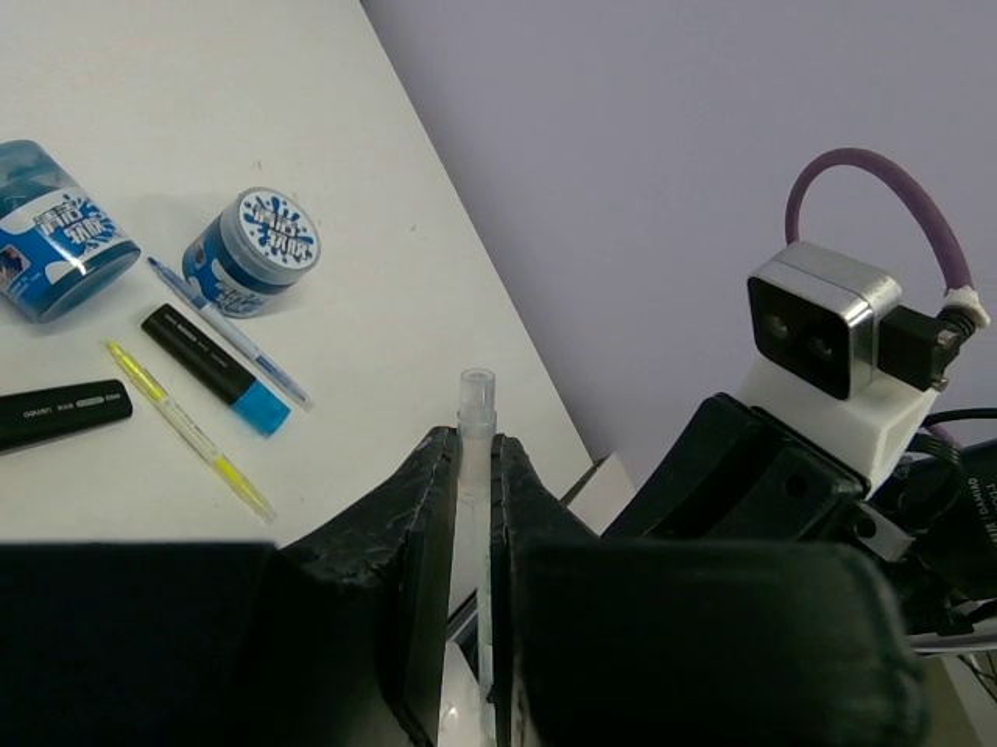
Quick question, how long is the jar near (x=257, y=248)? [centimetres] No need to be exact. Answer: 9
Depth to the yellow pen near (x=144, y=380), please. [centimetres] No need to be exact. Answer: 36
